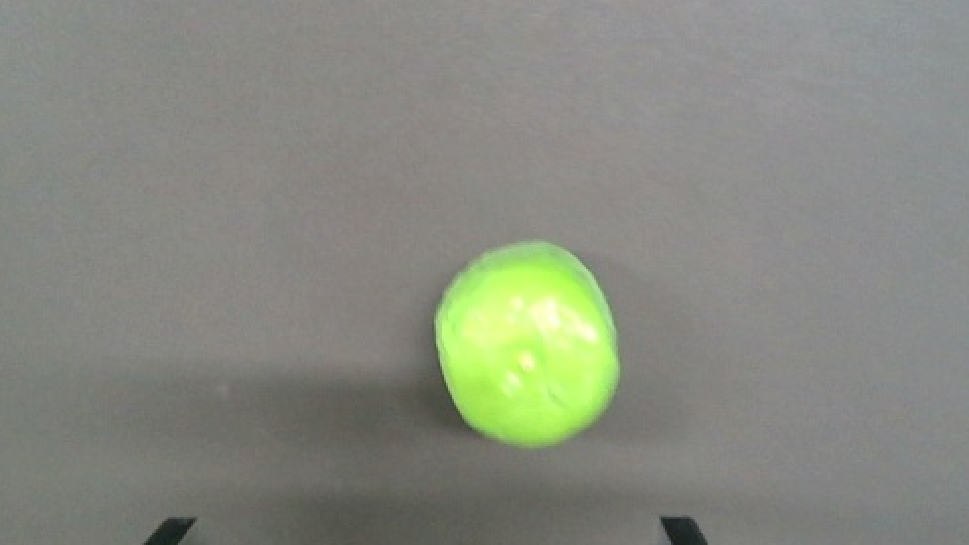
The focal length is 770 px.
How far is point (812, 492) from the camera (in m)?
0.326
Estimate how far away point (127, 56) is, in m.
0.323
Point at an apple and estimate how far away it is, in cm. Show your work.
Pixel: (525, 342)
Edge pixels: (440, 370), (612, 323)
Apparent size = sqrt((612 - 440)**2 + (370 - 323)**2) = 178 px
Physical size ~ 6.1 cm
Distance from the camera = focal length * physical size / apparent size = 770 * 6.1 / 178 = 26.4 cm
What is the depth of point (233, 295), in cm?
33.2
